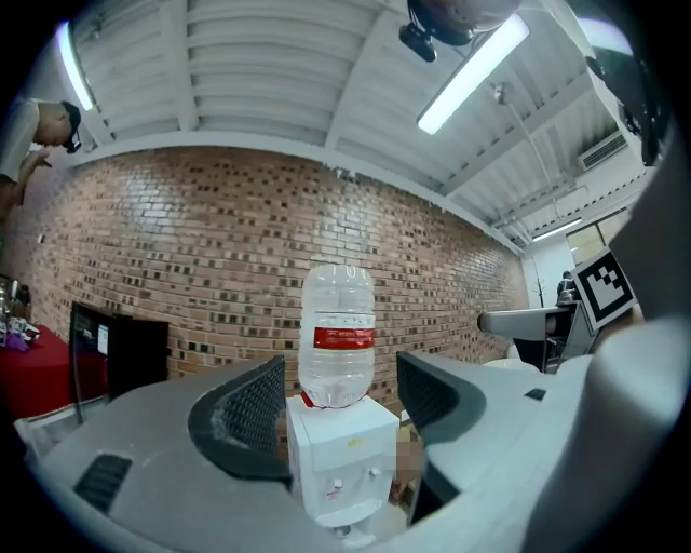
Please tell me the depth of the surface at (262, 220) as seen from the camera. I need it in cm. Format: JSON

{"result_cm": 97.4}

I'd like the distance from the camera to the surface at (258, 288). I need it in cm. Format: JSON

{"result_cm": 87.3}

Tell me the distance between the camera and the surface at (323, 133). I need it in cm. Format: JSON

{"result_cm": 135.6}

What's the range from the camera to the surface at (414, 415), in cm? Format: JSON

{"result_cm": 6.9}

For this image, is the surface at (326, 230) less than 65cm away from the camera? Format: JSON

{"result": false}

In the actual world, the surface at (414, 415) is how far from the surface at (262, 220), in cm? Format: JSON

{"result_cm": 115.3}

